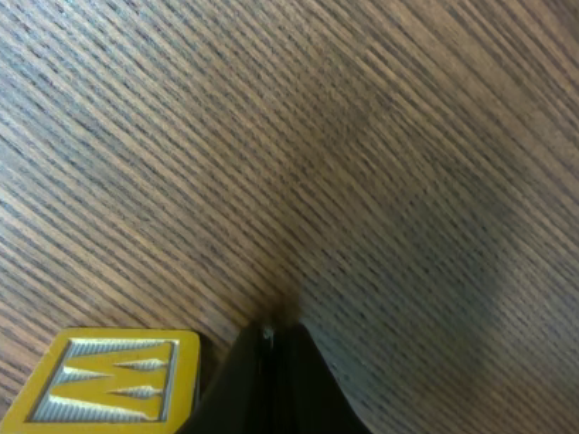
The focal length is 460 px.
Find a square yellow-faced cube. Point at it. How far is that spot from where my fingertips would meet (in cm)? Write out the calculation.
Where the fingertips would meet: pixel (272, 351), depth ≈ 9.5 cm
Square yellow-faced cube: pixel (108, 392), depth ≈ 8.0 cm
Ahead = object depth − fingertip depth = 8.0 − 9.5 = -1.5 cm
Right of the fingertips ≈ -2.9 cm
Down from the fingertips ≈ 0.2 cm
Distance = √(ahead² + right² + down²) = √((-1.5)² + (-2.9)² + 0.2²) = 3.3 cm
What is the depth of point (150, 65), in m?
0.085
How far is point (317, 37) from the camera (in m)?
0.086
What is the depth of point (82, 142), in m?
0.088
